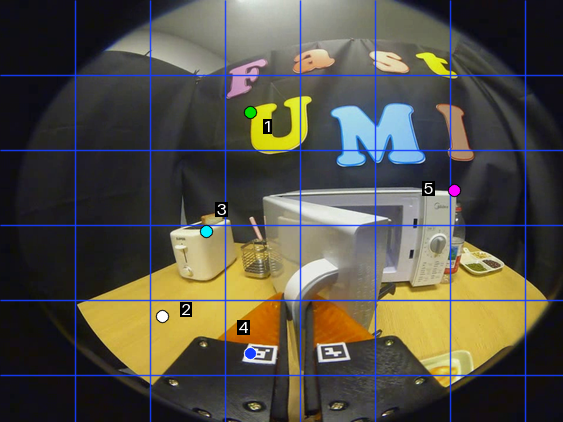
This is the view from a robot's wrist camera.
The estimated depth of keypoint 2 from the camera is 11.7 in.
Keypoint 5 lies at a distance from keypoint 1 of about 37.9 in.
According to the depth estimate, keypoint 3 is 19.0 in from the camera.
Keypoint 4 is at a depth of 2.3 in.
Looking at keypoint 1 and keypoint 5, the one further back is keypoint 1.
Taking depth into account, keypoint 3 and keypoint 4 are 18.3 in apart.
